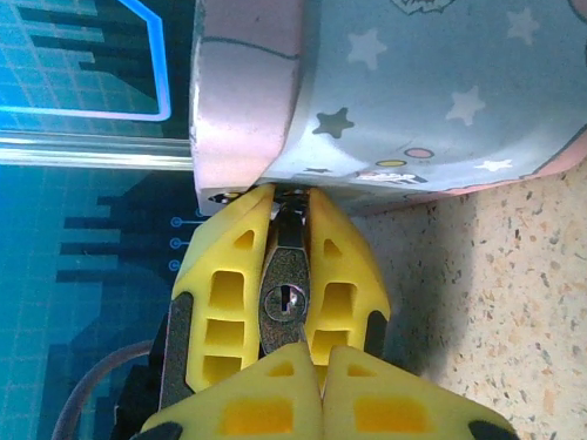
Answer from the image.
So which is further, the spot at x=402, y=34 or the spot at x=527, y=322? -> The spot at x=527, y=322.
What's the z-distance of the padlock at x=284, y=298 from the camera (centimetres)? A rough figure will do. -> 12 centimetres.
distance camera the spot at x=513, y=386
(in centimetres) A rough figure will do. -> 12 centimetres.
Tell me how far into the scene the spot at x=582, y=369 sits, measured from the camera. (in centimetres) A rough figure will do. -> 9 centimetres.
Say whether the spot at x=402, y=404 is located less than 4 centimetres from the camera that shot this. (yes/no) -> No.
